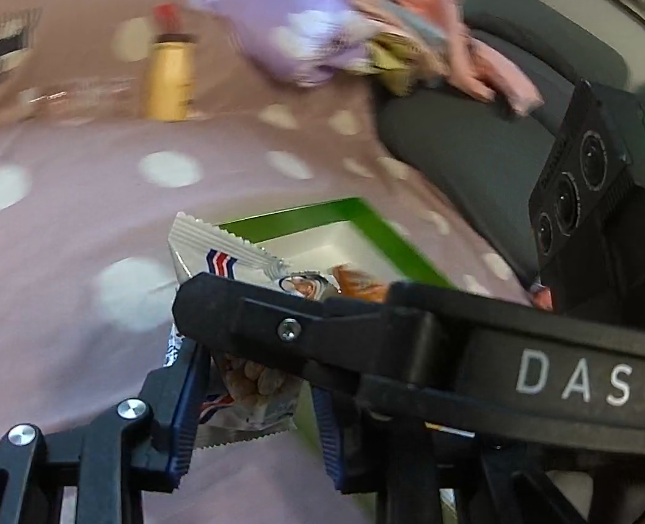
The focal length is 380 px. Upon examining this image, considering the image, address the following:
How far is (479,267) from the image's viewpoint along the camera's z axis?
0.668 metres

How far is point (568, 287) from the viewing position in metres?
0.121

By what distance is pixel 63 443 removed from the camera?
0.191 ft

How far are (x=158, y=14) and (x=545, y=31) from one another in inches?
39.82

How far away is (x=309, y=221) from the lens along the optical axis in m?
0.370

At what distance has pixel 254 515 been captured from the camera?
0.635 ft

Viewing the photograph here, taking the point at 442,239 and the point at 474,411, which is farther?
the point at 442,239

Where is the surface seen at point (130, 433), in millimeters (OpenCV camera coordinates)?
(-38, 36, 64)

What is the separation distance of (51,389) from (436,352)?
0.239 metres

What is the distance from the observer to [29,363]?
0.603ft

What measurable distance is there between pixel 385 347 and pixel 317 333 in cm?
1.9

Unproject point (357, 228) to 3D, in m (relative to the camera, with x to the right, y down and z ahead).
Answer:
(0.040, -0.038, 0.421)

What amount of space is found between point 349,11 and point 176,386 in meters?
0.758

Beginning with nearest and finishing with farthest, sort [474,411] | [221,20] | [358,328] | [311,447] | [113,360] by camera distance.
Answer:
[474,411] → [358,328] → [113,360] → [311,447] → [221,20]

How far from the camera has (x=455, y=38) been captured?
728 mm

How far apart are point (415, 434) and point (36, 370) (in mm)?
236

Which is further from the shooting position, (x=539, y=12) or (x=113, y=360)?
(x=539, y=12)

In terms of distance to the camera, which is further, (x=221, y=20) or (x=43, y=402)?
(x=221, y=20)

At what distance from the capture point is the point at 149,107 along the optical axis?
0.480 m

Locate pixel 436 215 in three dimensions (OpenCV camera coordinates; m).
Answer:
(0.236, -0.092, 0.742)

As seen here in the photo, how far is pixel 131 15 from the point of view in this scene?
0.413 metres

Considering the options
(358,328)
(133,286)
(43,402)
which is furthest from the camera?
(133,286)

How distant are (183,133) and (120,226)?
0.743 feet
